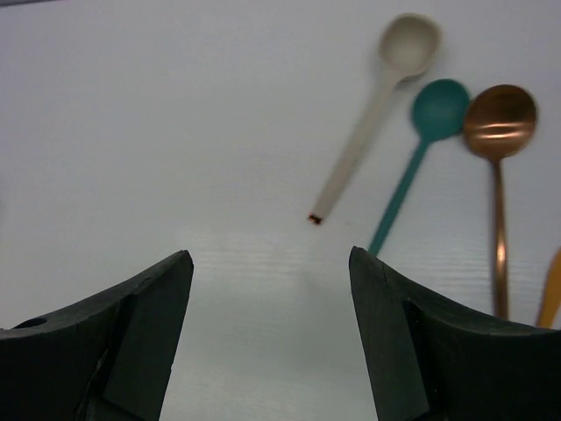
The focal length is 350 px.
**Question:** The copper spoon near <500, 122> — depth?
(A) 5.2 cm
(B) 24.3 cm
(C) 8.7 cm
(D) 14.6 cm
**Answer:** B

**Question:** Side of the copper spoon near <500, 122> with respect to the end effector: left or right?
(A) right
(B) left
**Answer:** A

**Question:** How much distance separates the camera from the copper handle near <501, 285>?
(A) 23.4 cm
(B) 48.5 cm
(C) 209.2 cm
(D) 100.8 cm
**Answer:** A

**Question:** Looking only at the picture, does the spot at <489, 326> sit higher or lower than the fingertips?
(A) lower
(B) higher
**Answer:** A

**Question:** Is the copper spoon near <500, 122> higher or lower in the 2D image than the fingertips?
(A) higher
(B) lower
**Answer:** A

